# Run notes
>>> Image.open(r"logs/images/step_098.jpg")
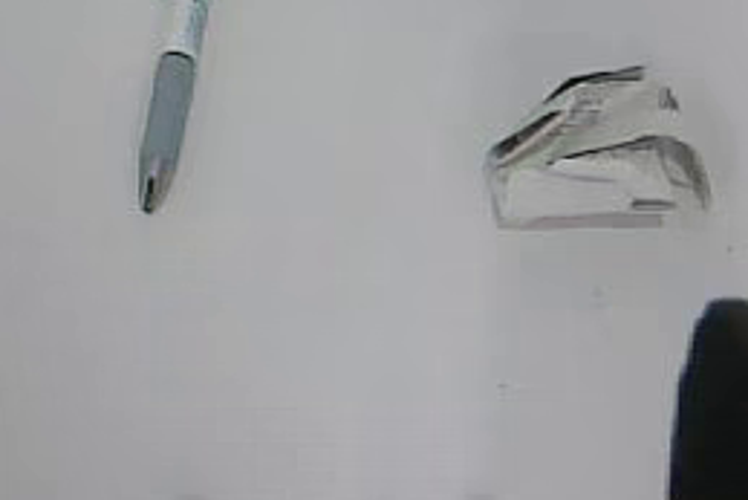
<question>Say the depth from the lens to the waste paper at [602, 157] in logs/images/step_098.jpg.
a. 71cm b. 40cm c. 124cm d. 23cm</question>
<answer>b.</answer>
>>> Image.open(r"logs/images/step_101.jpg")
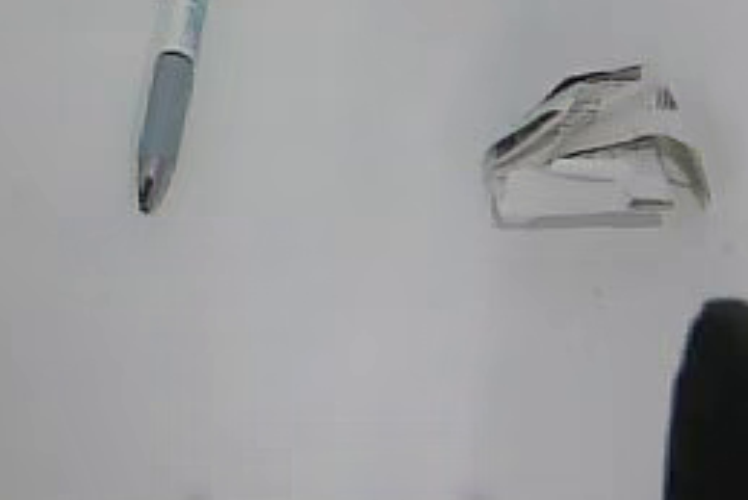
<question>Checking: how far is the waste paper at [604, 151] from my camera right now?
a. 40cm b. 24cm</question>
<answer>a.</answer>
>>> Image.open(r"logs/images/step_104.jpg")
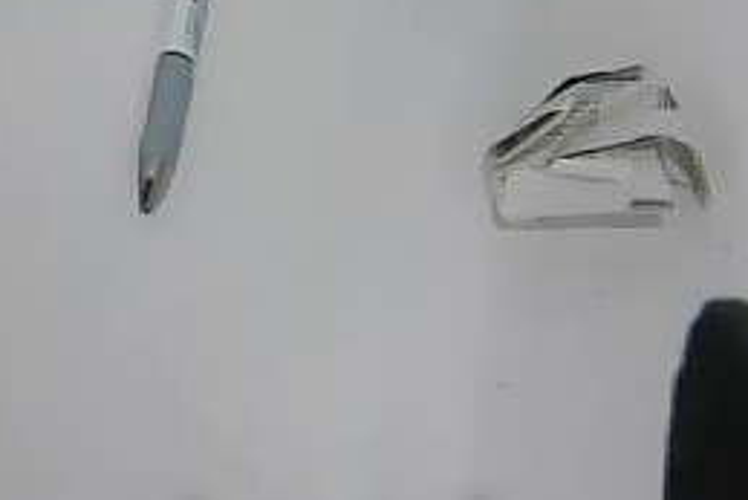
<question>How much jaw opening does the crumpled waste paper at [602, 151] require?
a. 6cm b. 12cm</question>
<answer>a.</answer>
